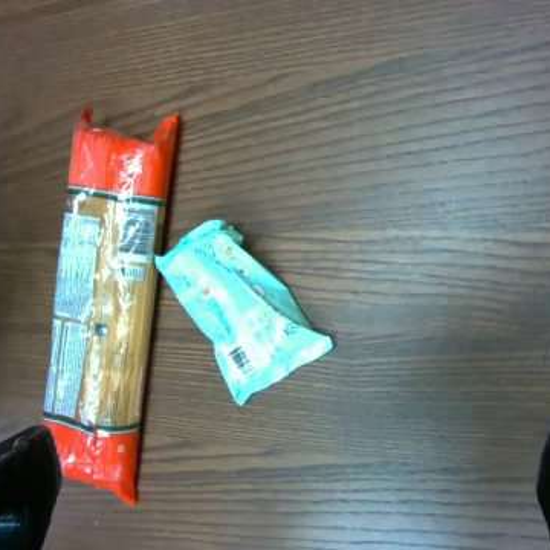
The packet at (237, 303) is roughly 0.069 metres across.
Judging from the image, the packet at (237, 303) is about 0.126 metres long.
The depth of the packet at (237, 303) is 0.356 metres.
